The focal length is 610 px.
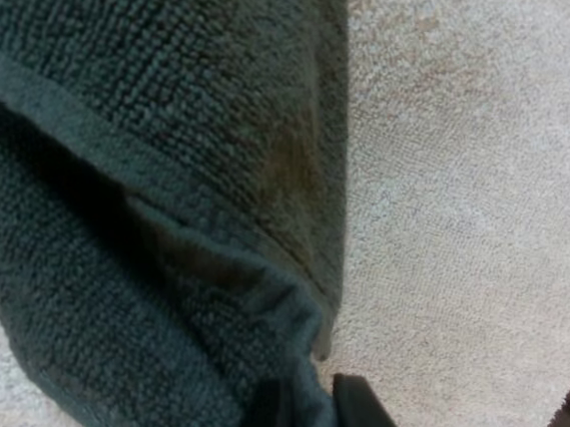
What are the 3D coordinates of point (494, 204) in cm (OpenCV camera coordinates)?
(9.2, -0.4, 26.9)

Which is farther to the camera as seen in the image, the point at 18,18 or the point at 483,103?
the point at 483,103

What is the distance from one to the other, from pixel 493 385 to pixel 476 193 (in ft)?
0.390

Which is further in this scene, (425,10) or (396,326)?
(396,326)

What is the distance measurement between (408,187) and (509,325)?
10.9cm

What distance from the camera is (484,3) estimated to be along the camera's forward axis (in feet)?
0.743

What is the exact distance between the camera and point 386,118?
0.757 ft

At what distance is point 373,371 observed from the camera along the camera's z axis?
0.284 meters

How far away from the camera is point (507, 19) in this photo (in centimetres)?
23.3

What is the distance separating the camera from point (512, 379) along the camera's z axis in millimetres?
326

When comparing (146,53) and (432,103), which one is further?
(432,103)

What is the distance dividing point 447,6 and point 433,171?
63mm

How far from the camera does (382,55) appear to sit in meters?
0.220

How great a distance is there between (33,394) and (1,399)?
11mm

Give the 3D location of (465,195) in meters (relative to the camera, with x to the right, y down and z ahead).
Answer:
(0.077, -0.008, 0.261)

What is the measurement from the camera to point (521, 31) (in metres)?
0.237

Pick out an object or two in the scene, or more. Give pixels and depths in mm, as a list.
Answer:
- towel (154, 176): 142 mm

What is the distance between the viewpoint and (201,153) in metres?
0.143
